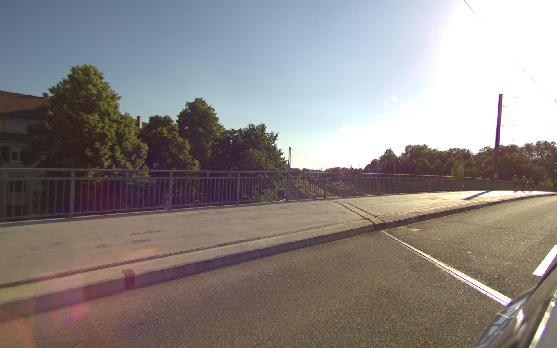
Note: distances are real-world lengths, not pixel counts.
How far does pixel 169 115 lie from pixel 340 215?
35156 mm

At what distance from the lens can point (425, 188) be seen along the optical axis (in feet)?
67.0

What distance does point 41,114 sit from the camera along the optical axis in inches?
1024

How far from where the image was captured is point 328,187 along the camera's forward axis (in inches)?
525

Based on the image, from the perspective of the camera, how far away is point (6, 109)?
109ft

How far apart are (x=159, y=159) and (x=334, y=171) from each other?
30086 millimetres

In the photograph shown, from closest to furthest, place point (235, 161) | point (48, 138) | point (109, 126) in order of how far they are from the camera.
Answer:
point (48, 138)
point (109, 126)
point (235, 161)

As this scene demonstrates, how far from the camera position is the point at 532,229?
26.1 ft

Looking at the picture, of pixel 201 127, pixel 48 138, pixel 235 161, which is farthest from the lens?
pixel 201 127

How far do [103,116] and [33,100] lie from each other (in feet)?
58.9

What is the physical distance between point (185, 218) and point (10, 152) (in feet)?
119

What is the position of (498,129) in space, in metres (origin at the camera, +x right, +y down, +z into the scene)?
(27.16, -4.84, 34.91)

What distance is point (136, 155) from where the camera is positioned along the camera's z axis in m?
36.3

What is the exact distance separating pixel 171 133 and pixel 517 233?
121ft

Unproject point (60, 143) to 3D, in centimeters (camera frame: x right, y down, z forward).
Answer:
(-1822, -222, 2447)

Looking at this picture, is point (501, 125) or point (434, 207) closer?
point (434, 207)

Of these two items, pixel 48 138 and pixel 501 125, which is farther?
pixel 501 125

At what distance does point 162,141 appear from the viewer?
35.8 metres

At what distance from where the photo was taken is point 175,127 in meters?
38.5

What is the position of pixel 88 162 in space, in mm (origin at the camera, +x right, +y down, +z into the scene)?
(-16484, -693, 25536)

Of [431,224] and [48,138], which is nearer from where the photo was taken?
[431,224]

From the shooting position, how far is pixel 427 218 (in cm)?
944

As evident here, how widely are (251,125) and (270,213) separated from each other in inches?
1244
